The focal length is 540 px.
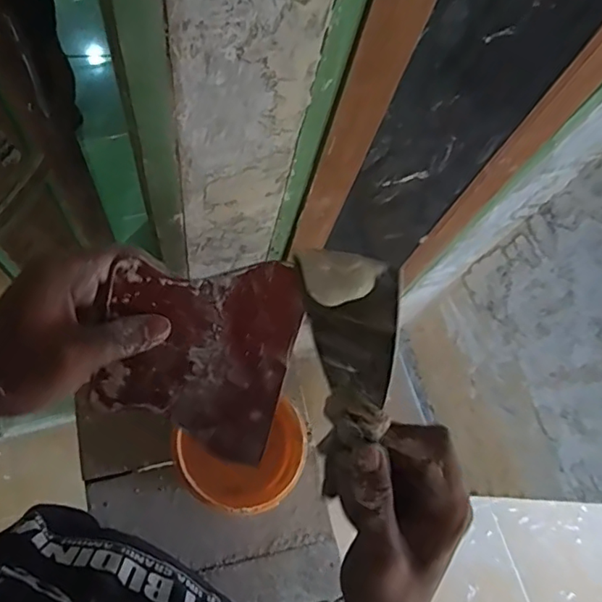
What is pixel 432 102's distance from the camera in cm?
69.0

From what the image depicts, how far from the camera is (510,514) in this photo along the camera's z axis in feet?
6.200

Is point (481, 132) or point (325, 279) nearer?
point (325, 279)

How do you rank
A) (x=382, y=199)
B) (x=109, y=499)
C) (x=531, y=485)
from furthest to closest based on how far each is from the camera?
1. (x=531, y=485)
2. (x=382, y=199)
3. (x=109, y=499)

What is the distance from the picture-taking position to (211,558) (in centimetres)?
74.9

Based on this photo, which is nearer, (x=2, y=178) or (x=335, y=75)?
(x=335, y=75)

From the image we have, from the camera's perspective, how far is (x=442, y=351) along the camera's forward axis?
1.725m

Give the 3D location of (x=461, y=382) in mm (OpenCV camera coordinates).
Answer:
(462, 240, 1670)

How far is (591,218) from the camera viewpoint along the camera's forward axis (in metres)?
1.069

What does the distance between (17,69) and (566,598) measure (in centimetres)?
215.0

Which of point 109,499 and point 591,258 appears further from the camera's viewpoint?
point 591,258

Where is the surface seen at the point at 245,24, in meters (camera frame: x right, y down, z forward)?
(-0.050, -0.242, 0.459)

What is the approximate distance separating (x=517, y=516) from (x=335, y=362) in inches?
74.05

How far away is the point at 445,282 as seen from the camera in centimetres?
154.6

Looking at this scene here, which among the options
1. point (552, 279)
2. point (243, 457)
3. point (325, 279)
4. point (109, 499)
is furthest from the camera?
point (552, 279)

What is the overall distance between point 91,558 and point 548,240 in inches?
43.21

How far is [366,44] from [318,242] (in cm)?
45.4

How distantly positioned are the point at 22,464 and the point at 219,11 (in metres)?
1.679

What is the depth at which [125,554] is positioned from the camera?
367 millimetres

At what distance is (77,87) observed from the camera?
1.903 m

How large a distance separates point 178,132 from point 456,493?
45.1 cm

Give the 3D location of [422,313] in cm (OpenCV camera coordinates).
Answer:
(37.0, 3.6, 175.0)

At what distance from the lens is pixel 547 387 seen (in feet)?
4.270
